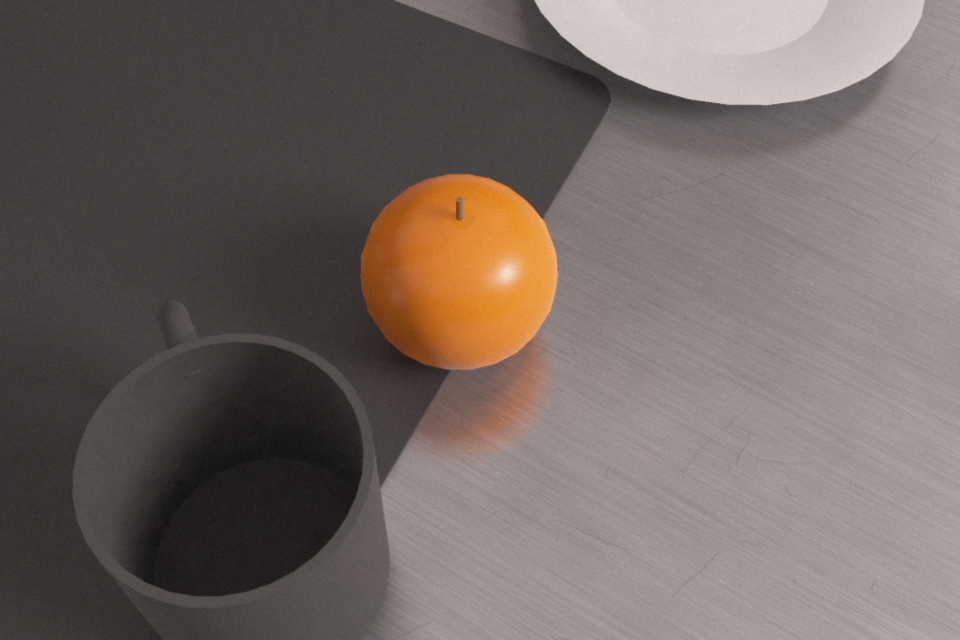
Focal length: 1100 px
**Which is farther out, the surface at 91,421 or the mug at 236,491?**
The mug at 236,491

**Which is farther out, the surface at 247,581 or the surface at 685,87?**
The surface at 685,87

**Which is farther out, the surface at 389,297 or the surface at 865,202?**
The surface at 865,202

